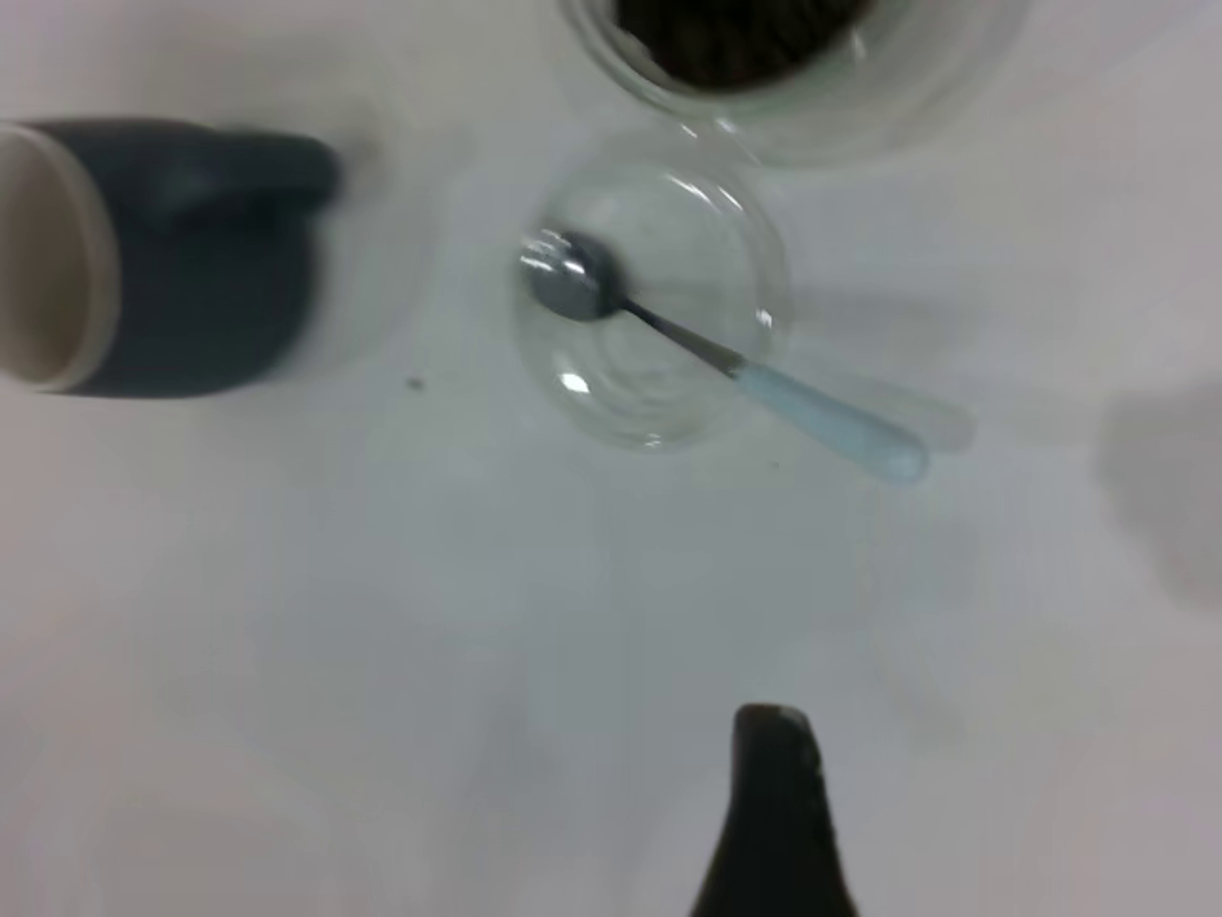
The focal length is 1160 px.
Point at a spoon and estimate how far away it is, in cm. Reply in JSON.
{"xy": [569, 272], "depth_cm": 35.4}
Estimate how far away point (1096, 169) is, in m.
0.285
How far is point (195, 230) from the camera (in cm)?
35.1
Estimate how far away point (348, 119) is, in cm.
38.9
